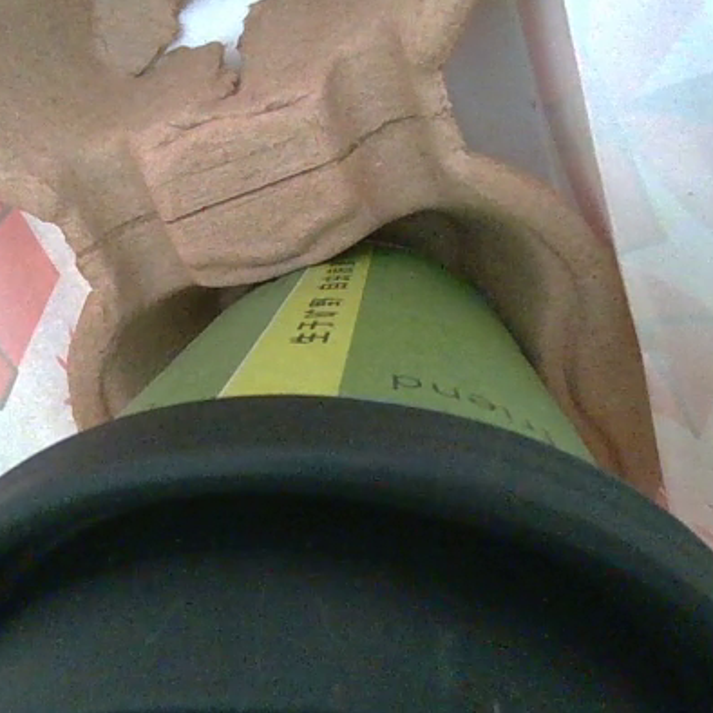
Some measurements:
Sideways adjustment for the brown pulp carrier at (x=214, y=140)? 16 millimeters to the left.
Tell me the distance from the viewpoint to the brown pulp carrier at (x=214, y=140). 127 millimeters.
